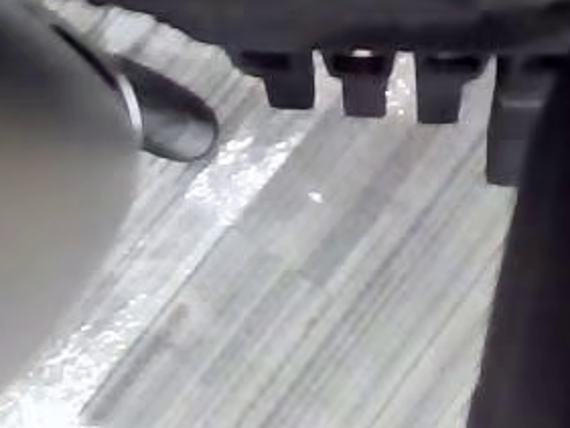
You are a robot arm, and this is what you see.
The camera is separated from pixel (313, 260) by 62.7 centimetres.
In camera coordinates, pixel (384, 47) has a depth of 7.5 centimetres.
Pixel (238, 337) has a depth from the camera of 63.6 centimetres.
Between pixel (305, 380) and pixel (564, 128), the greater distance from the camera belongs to pixel (305, 380).
